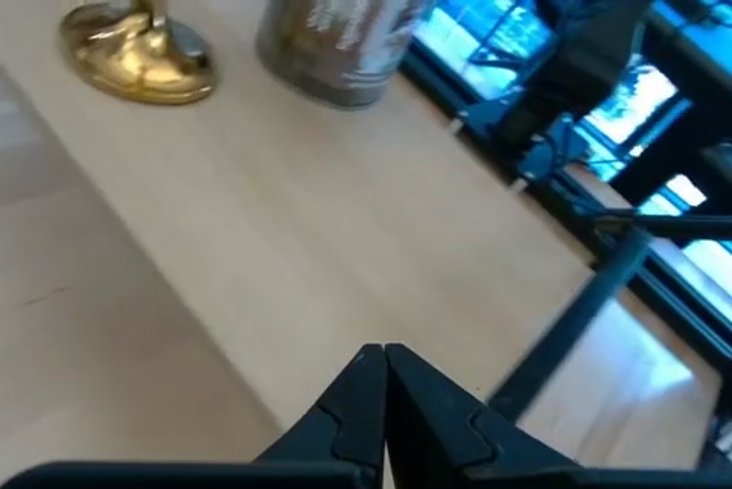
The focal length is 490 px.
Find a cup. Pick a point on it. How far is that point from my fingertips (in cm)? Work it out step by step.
Where the fingertips would meet: pixel (380, 365), depth ≈ 11.0 cm
Cup: pixel (338, 43), depth ≈ 22.8 cm
Forward = object depth − fingertip depth = 22.8 − 11.0 = 11.8 cm
Right of the fingertips ≈ -0.8 cm
Down from the fingertips ≈ -12.9 cm
Total distance = √(forward² + right² + down²) = √(11.8² + (-0.8)² + (-12.9)²) = 17.5 cm
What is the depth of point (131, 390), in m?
0.28
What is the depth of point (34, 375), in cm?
26.6
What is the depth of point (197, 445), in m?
0.28
